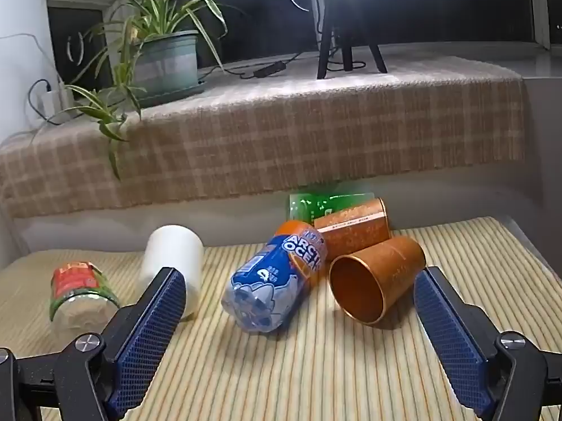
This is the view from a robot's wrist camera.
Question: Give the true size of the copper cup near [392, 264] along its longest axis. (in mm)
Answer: 99 millimeters

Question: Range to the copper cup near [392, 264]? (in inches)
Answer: 12.1 inches

